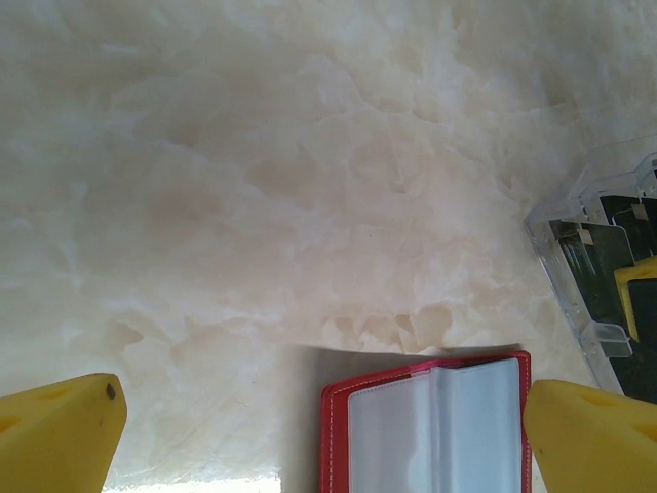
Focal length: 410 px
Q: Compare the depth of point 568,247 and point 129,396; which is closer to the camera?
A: Point 129,396, by the look of it.
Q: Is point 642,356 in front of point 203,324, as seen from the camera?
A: no
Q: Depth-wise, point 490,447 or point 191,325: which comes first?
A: Point 191,325 is closer.
